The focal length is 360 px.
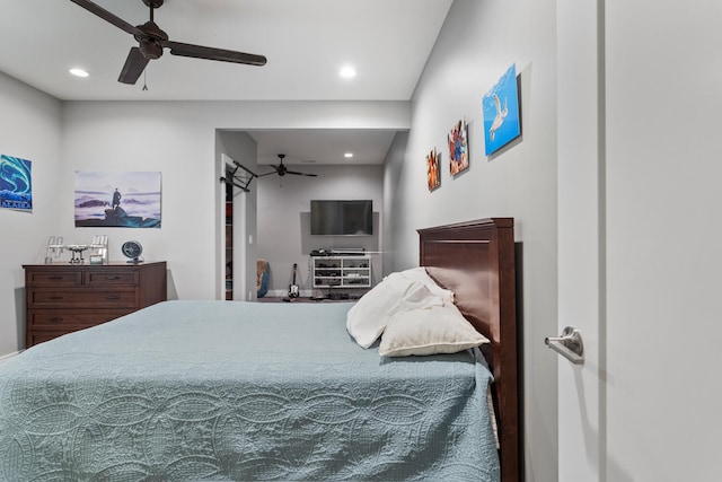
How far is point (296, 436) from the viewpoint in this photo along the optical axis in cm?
122

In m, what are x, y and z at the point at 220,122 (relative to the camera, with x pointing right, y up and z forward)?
(-1.58, 1.33, 4.00)

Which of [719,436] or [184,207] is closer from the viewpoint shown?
[719,436]

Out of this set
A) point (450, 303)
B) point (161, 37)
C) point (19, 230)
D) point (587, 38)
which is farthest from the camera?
point (19, 230)

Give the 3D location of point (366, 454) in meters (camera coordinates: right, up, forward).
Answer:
(0.02, -0.72, 1.21)

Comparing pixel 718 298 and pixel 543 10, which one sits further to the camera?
pixel 543 10

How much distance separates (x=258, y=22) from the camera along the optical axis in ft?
8.26

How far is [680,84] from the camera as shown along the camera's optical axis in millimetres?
451

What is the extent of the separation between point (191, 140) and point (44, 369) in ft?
10.4

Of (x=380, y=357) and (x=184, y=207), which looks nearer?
(x=380, y=357)

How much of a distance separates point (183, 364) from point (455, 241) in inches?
52.8

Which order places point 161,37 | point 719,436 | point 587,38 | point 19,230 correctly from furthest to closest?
point 19,230 > point 161,37 > point 587,38 > point 719,436

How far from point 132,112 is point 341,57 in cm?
257

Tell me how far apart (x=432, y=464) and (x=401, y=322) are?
0.50 m

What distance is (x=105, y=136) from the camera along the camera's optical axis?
156 inches

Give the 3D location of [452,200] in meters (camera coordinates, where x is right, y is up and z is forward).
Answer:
(0.58, 0.26, 2.25)

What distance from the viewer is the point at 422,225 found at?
126 inches

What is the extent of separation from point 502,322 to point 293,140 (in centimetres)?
477

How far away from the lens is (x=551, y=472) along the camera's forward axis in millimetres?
1108

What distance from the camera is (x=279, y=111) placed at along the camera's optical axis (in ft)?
13.2

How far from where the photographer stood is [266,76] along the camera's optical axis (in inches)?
133

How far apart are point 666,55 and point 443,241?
161 centimetres

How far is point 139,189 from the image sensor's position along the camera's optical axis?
3.97 meters
